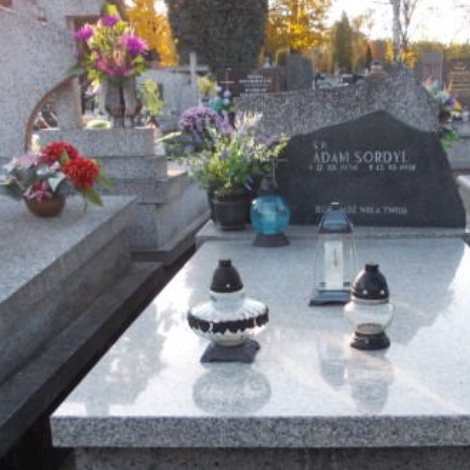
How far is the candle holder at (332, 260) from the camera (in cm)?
208.3
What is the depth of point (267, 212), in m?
2.65
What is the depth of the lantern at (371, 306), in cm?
164.7
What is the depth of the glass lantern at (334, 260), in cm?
208.3
